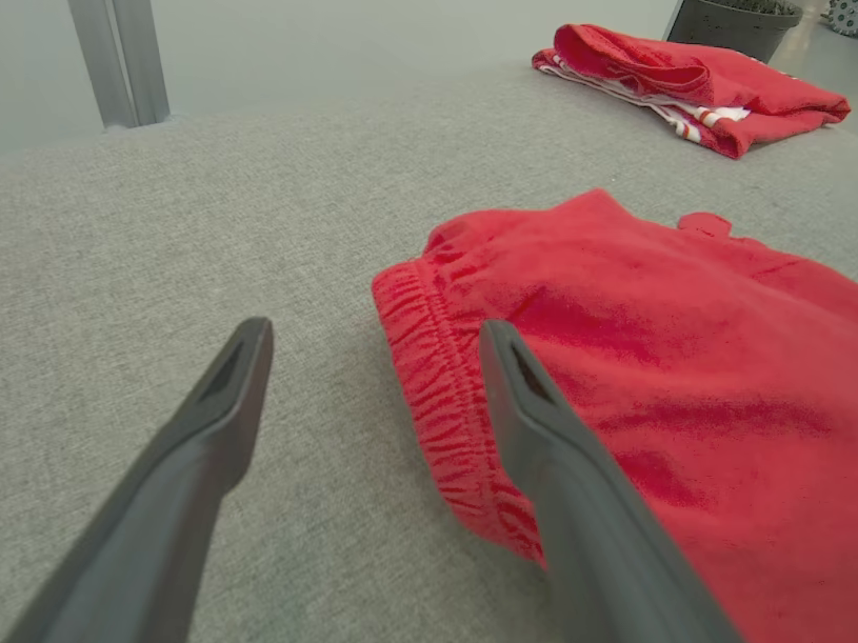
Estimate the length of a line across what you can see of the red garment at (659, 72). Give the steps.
Actual size ≈ 19.2 cm
Edge pixels: (557, 30), (800, 132)
Size in the image = √((800 − 557)² + (132 − 30)²) = 264 px
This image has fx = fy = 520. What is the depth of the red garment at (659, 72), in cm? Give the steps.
Depth = focal length × actual size / size in the image = 520 × 19.2 / 264 = 37.8 cm
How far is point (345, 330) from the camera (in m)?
0.186
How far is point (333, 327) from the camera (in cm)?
18.7
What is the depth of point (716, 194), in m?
0.286
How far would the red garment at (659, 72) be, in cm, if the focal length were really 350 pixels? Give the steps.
Depth = focal length × actual size / size in the image = 350 × 19.2 / 264 = 25.5 cm
